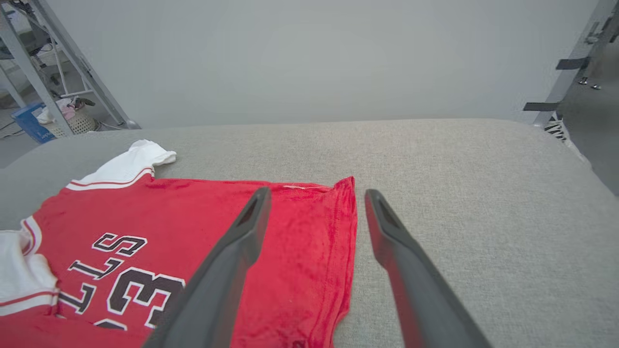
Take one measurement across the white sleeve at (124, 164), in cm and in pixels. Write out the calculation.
Actual span ≈ 13.2 cm
Edges: (82, 183), (162, 148)
Apparent span = √((162 − 82)² + (183 − 148)²) = 87 px
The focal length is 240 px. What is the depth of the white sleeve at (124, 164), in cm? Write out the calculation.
Depth = focal length × actual span / apparent span = 240 × 13.2 / 87 = 36.4 cm
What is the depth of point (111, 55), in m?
0.639
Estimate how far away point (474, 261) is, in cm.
21.0
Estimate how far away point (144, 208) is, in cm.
30.5
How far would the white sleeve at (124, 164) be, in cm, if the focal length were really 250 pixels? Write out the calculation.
Depth = focal length × actual span / apparent span = 250 × 13.2 / 87 = 37.9 cm
